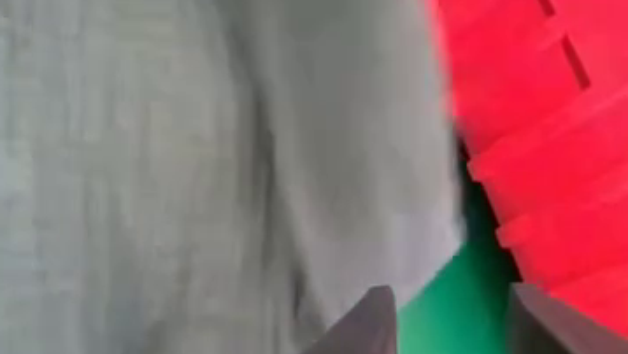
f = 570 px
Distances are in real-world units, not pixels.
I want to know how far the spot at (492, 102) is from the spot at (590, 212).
6.4 centimetres
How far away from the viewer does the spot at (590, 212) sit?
21.0 centimetres
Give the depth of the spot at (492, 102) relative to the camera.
24.2 centimetres
